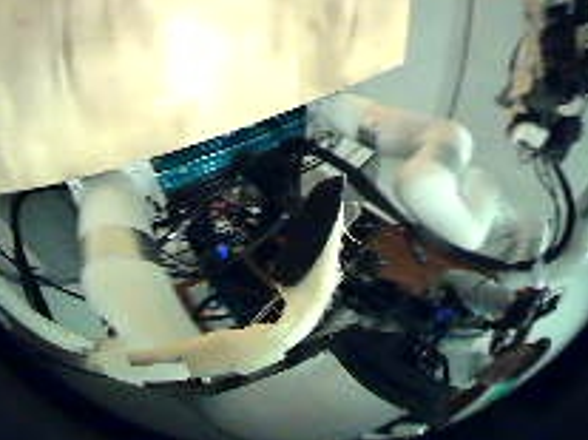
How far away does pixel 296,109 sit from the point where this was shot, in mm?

406 millimeters

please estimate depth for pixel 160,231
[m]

0.460 meters

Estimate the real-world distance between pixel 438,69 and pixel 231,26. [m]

1.087 meters

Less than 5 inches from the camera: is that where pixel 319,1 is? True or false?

false

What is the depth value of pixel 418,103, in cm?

97.2 centimeters

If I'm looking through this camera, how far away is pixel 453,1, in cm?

46.2 centimeters

